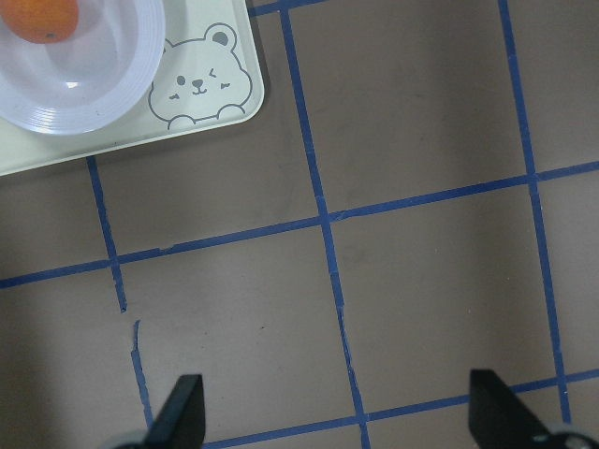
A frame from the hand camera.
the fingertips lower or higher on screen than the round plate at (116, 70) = lower
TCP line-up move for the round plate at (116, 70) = 0.21 metres left and 0.19 metres up
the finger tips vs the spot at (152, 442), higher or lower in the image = higher
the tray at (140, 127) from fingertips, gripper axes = 0.19 metres left, 0.13 metres up and 0.34 metres forward
